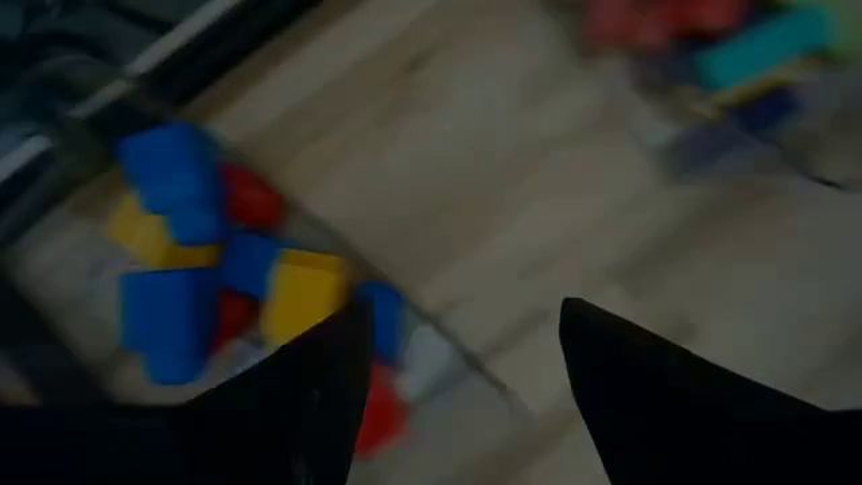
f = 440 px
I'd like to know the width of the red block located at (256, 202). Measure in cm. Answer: Approximately 3.3 centimetres.
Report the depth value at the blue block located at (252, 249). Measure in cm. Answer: Roughly 24.1 centimetres.
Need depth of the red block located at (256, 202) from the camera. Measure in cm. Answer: That's 24.4 centimetres.
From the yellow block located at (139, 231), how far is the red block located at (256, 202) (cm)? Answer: Looks like 6.2 centimetres.
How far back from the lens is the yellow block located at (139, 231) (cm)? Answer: Depth: 23.1 centimetres.
